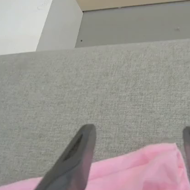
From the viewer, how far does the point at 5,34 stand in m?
0.654

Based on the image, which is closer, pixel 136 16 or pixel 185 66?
pixel 185 66

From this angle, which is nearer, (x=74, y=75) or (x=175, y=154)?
(x=175, y=154)

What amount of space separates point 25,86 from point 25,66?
0.092ft

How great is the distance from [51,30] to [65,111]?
0.492 m

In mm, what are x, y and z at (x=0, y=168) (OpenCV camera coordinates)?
(-75, 59, 190)

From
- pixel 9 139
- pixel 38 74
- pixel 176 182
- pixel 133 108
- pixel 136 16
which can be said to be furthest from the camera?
pixel 136 16

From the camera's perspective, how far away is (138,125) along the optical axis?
0.166m

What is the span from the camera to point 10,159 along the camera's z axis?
0.625 ft

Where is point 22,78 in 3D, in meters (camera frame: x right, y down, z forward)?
(-0.070, -0.016, 0.238)

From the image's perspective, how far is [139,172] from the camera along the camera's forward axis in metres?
0.142

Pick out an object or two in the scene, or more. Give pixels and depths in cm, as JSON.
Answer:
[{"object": "white box", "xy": [26, 16], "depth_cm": 65.4}]

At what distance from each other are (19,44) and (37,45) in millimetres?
57

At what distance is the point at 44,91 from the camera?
0.716ft

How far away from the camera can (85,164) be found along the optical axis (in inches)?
3.51

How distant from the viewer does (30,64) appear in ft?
0.809

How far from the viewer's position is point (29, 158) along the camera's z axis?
185mm

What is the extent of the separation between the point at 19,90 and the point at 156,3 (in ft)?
2.006
